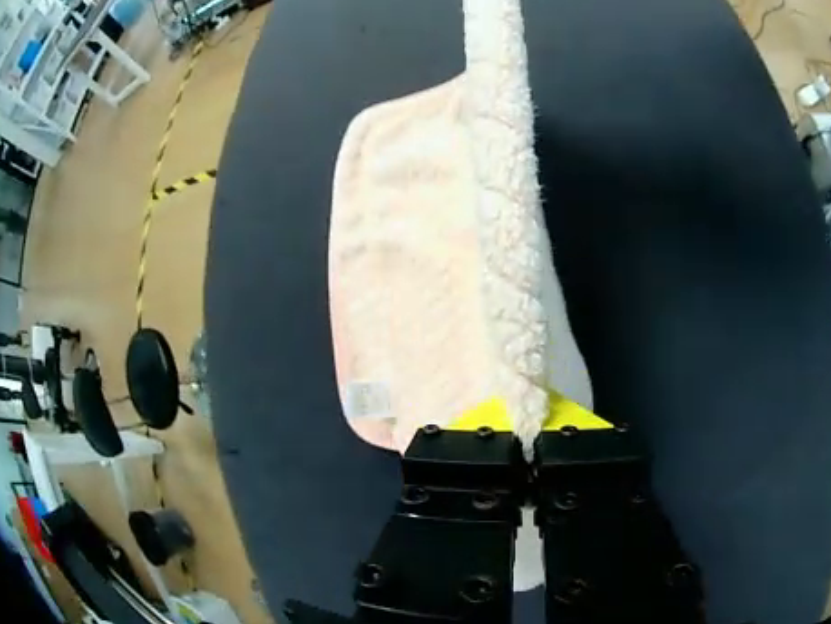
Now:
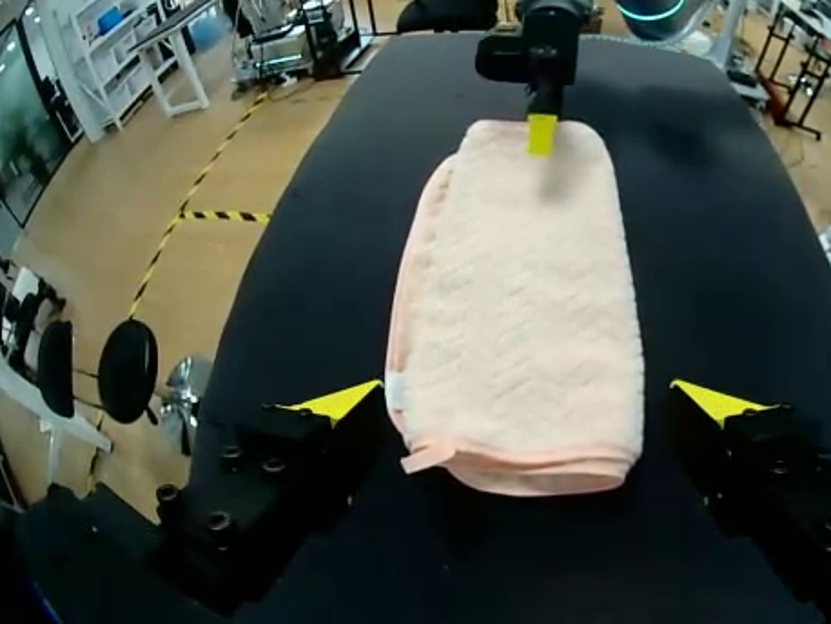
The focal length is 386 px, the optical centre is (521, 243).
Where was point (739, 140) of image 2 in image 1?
[702, 22]
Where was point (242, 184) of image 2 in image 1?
[201, 141]
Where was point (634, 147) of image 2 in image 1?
[570, 53]
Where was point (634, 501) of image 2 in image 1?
hidden
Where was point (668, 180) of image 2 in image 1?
[614, 91]
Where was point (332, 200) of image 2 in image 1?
[258, 199]
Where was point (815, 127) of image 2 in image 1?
out of view
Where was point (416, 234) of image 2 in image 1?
[341, 223]
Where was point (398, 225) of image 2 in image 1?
[323, 214]
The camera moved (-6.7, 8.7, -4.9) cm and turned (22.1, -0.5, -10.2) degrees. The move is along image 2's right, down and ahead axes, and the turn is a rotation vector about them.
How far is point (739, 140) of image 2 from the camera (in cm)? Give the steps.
Match in image 1: (702, 22)
Lens distortion: too large to triangulate
Estimated depth: about 50.5 cm
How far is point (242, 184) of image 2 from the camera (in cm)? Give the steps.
Match in image 1: (201, 141)
Lens distortion: too large to triangulate
Estimated depth: about 146.1 cm
